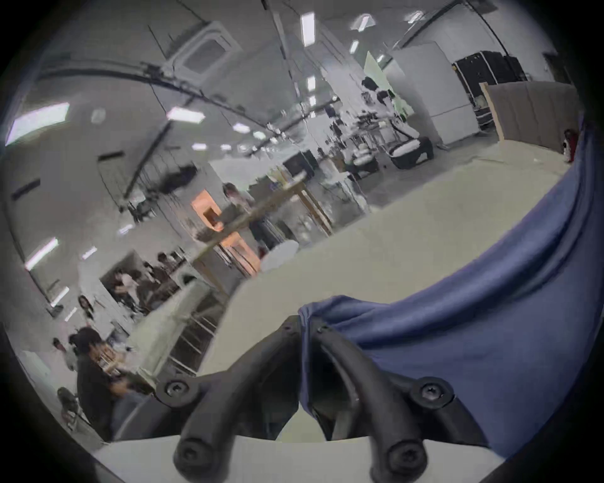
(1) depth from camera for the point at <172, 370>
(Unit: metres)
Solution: roughly 0.937 metres
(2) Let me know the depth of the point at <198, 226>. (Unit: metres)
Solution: roughly 6.844 metres
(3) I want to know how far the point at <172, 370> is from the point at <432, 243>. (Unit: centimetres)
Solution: roughly 182.4 centimetres
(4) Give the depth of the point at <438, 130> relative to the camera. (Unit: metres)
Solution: roughly 1.897 metres
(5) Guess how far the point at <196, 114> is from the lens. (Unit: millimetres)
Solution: roughly 2958 millimetres
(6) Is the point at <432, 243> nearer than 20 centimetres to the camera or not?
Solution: no
